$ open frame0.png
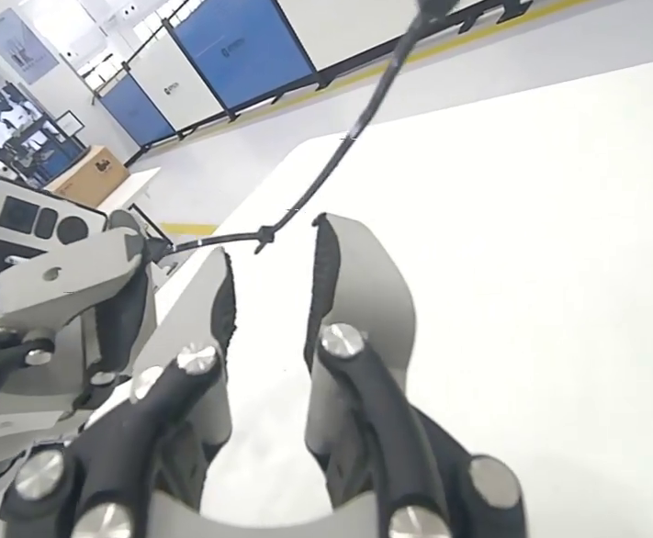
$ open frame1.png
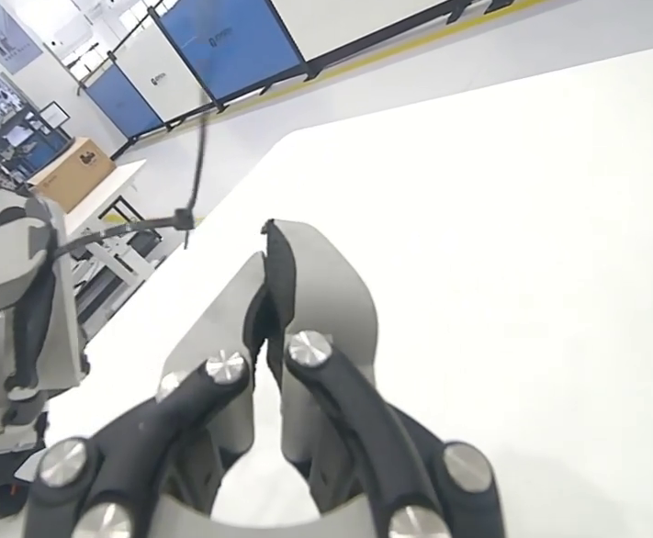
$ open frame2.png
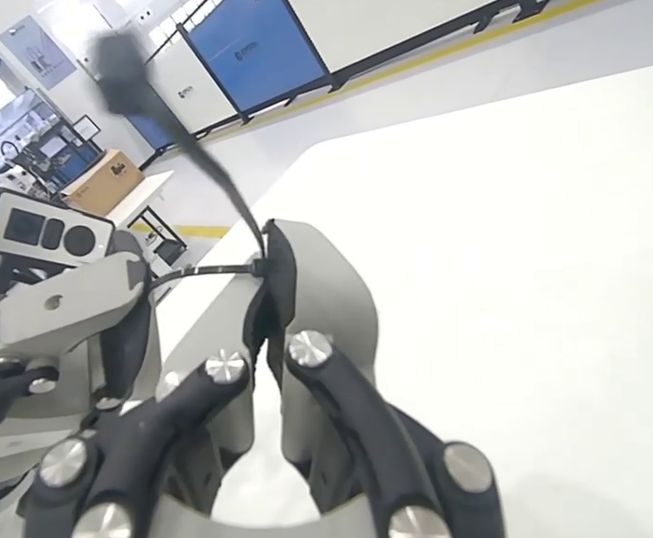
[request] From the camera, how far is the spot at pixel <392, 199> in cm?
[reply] 46.7 cm
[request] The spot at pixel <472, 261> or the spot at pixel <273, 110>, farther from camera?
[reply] the spot at pixel <273, 110>
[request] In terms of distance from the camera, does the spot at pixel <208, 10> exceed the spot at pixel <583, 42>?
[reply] yep
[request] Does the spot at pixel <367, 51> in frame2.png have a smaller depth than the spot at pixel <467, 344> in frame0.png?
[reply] nope
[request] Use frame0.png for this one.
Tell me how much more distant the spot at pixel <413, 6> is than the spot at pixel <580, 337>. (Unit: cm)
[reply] 210.5 cm
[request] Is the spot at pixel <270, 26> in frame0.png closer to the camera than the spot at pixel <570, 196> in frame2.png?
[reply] nope
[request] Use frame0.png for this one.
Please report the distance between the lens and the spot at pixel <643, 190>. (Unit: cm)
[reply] 30.6 cm
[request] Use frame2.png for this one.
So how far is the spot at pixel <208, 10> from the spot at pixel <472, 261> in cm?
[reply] 354.9 cm
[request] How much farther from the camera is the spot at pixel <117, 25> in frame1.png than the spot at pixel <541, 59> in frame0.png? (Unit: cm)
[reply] 289.2 cm
